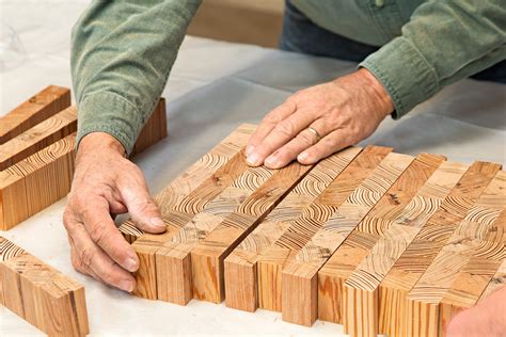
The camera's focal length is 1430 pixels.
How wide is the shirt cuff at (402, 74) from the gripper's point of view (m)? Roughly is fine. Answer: 0.1
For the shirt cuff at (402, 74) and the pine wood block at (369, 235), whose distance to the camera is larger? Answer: shirt cuff
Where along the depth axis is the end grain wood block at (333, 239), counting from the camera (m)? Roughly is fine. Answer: 1.7
